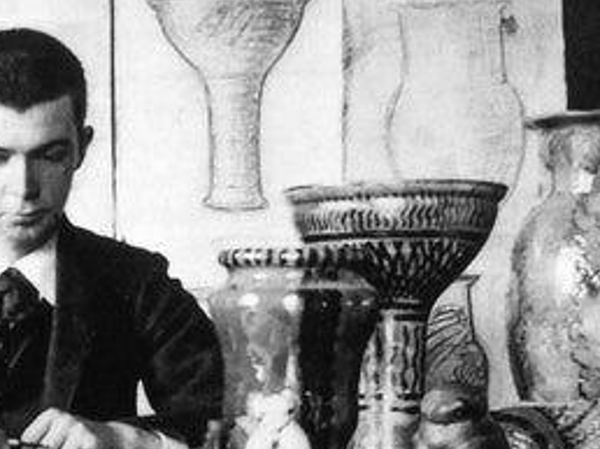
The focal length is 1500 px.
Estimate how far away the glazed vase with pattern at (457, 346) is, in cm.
249.8
